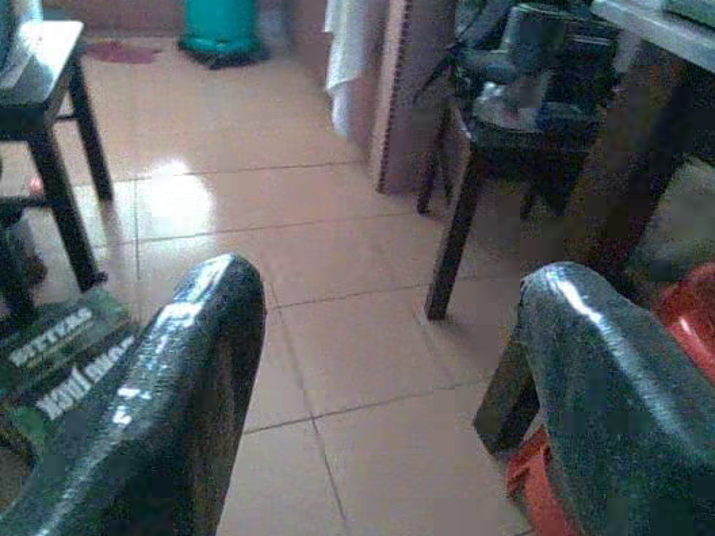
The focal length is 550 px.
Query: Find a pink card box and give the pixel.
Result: I can't answer that: there isn't a pink card box in the photo.
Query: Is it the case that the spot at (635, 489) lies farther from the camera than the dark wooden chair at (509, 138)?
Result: no
